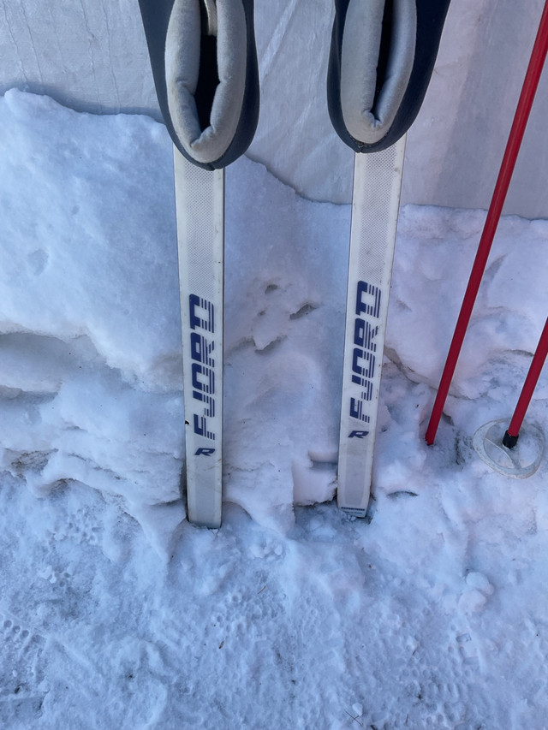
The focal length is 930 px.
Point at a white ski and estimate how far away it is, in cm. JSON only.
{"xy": [366, 316], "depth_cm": 117.7}
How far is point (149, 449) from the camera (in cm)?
123.2
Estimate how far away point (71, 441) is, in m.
1.255
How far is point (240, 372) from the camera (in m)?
1.253
